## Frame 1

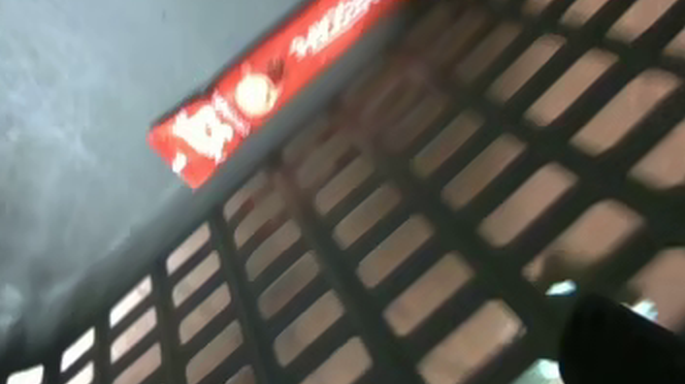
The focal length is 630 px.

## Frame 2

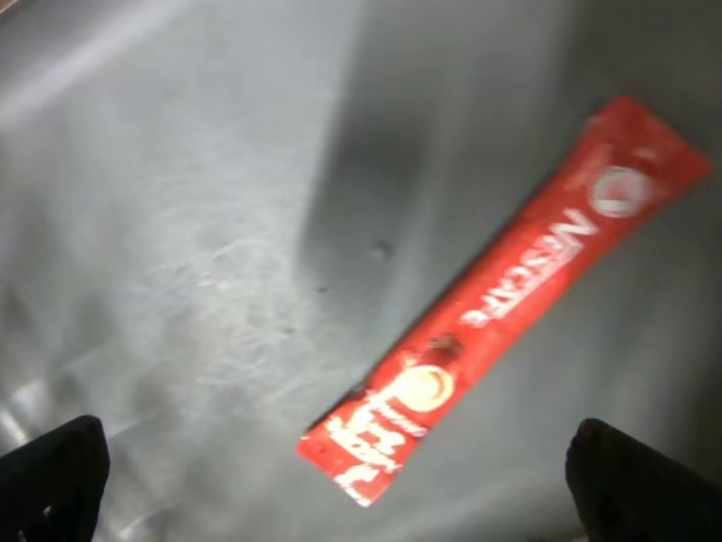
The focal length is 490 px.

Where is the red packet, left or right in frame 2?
right
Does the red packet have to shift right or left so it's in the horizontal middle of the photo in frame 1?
right
